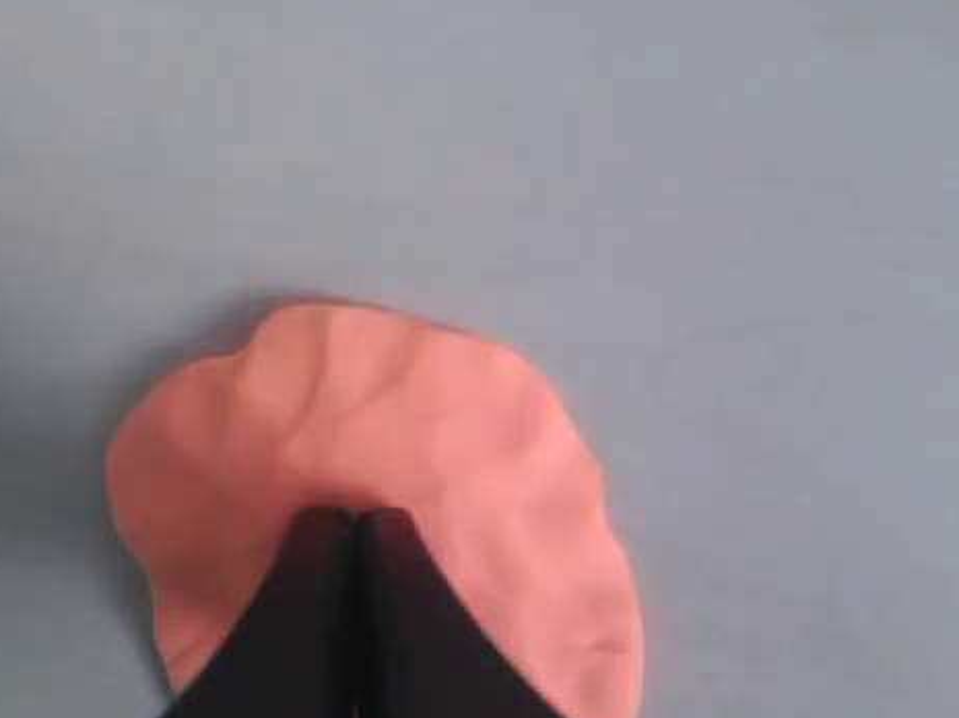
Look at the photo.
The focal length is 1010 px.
What is the depth value of the clay (centimeters)? Round it.

Looks like 13cm.

Should the arm shift up or down, in the image from its camera, to be aimed at the clay?

Up, as the camera sees it.

